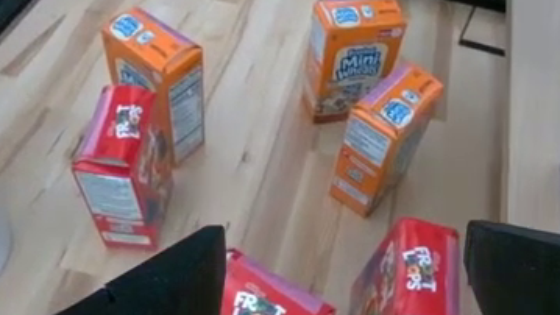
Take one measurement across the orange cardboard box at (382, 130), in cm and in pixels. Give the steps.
Actual size ≈ 13.9 cm
Endpoints: (348, 207), (412, 66)
Size in pixels = √((412 - 348)² + (207 - 66)²) = 155 px
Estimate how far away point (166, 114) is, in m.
0.41
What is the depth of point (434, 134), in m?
0.53
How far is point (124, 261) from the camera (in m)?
0.42
